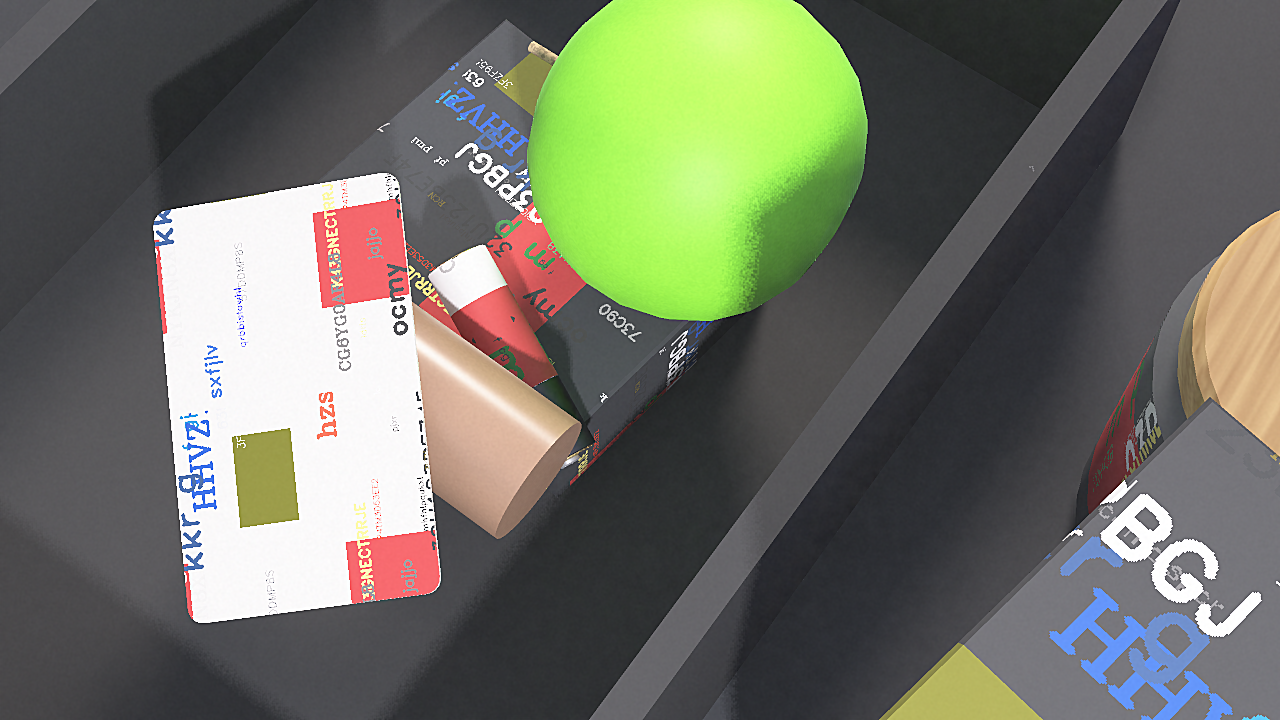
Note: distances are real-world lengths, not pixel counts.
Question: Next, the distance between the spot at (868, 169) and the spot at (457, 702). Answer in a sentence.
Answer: I get 0.172 meters.

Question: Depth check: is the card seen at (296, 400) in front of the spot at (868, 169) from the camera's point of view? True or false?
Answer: True.

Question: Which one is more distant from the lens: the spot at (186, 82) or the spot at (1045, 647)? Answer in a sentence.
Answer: I think the spot at (186, 82).

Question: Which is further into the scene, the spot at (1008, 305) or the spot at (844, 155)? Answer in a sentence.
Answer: That would be the spot at (1008, 305).

